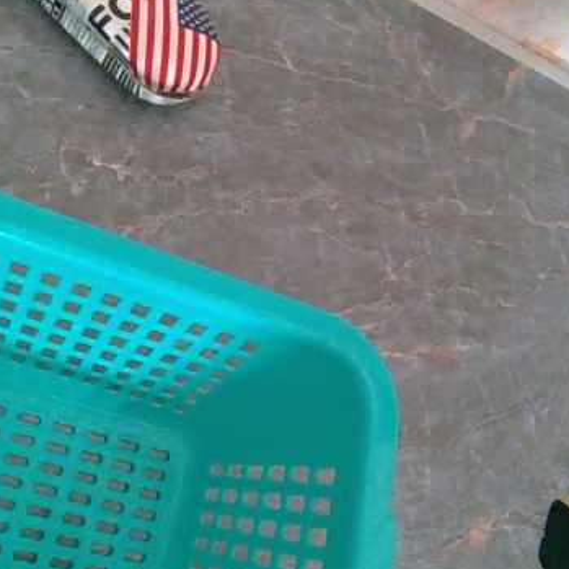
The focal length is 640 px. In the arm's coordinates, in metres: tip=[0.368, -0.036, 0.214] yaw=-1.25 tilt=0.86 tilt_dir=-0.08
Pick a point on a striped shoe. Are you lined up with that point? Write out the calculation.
Striped shoe: pixel (127, 17)
Going straight down, the gripper lands at: (32, 514)
Offset right in the image ~ 0.022 m
Offset up in the image ~ 0.231 m
Image right, in the arm's axes = (cos(yaw), sin(yaw)) = (cos(-1.25), sin(-1.25)) = (0.315, -0.949)
Image up, in the arm's axes = (-sin(yaw), cos(yaw)) = (0.949, 0.315)
Move = offset right * image right + offset up * image up = 0.022 * (0.315, -0.949) + 0.231 * (0.949, 0.315) = (0.226, 0.052) m
Goal = tip + move = (0.368, -0.036) + (0.226, 0.052) = (0.594, 0.016) m
Distance to move = sqrt(0.226**2 + 0.052**2) = 0.232 m
Lined up (within 0.02 m)? 0.232 >= 0.02, so no
